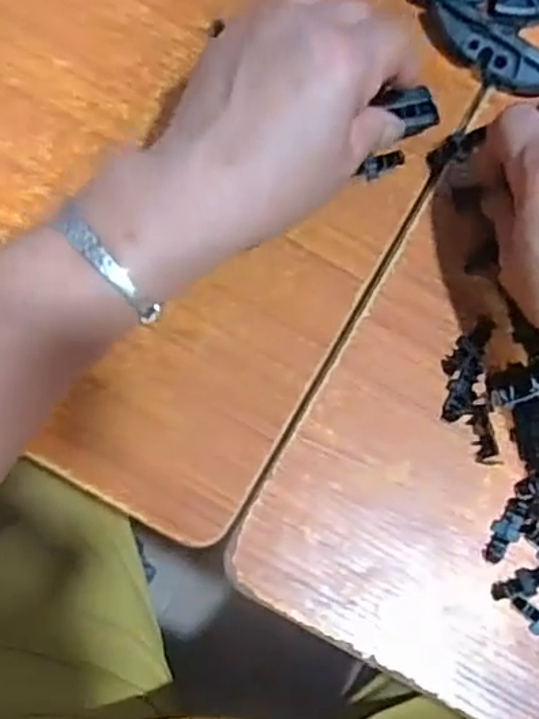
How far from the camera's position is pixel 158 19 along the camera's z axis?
0.441 metres

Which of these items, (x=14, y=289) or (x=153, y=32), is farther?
(x=153, y=32)

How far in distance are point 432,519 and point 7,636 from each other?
10.26 inches

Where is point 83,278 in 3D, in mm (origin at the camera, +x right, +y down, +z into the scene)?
(-70, -29, 314)

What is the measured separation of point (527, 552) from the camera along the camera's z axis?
0.380 metres

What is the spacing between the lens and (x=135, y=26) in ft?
1.444

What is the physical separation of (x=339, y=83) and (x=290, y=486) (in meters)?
0.177

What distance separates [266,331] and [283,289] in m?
0.024

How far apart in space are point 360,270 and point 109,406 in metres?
0.142

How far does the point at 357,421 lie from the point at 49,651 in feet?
0.791

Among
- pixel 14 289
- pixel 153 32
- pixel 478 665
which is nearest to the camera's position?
pixel 14 289

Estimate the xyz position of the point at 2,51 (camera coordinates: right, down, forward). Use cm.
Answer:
(-13.3, -15.1, 43.3)

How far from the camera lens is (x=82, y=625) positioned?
47.6cm

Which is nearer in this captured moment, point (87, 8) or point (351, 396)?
point (351, 396)

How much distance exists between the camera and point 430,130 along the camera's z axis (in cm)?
43.0

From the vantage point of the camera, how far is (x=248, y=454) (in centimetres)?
38.7

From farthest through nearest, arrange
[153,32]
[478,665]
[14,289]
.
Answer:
[153,32], [478,665], [14,289]

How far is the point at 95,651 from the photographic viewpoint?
0.477 meters

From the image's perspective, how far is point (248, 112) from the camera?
12.89 inches

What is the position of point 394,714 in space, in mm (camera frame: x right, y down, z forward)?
(76, 216, 454)

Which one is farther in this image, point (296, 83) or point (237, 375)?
point (237, 375)

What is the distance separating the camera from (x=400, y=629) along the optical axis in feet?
1.204

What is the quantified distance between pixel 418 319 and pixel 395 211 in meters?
0.057
